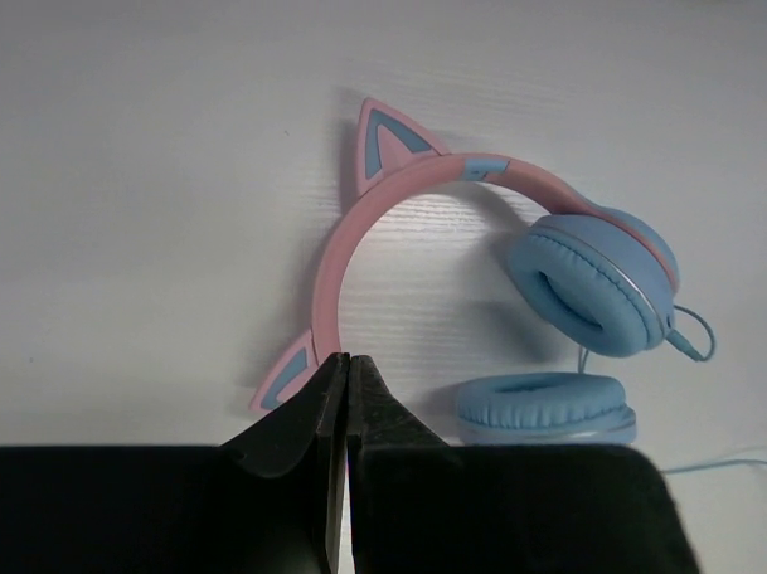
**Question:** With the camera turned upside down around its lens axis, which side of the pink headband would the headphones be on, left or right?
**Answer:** left

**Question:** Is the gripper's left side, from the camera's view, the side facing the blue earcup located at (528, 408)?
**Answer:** no

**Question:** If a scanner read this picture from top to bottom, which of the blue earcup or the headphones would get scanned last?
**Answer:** the blue earcup

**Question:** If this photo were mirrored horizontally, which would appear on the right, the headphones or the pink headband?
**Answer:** the pink headband

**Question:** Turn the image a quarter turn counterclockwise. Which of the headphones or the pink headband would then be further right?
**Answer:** the headphones

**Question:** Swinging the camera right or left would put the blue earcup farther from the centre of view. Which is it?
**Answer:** left

